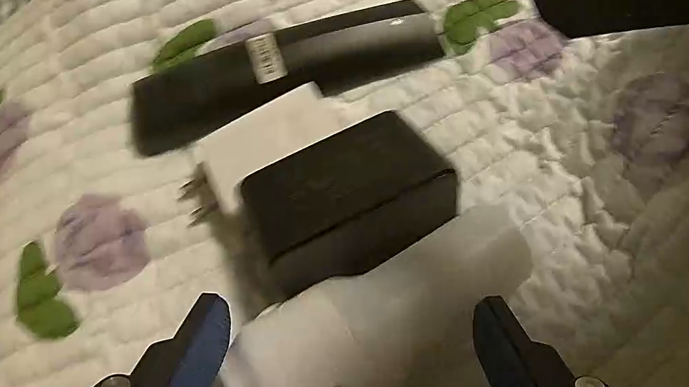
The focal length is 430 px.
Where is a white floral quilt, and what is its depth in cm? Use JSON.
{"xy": [608, 203], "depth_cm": 13.5}
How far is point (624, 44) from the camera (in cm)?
14.5
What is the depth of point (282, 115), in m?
0.165
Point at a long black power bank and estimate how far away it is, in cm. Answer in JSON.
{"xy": [281, 71], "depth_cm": 17.8}
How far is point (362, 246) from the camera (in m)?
0.126
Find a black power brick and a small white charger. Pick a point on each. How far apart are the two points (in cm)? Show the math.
Black power brick: at (351, 196), depth: about 12.7 cm
Small white charger: at (260, 140), depth: about 16.1 cm
Gap in the image plane: about 4.0 cm
Depth gap = 16.1 - 12.7 = 3.4 cm
Straight-line distance = sqrt(gap in the image plane^2 + depth gap^2) = sqrt(4.0^2 + 3.4^2) = 5.2 cm
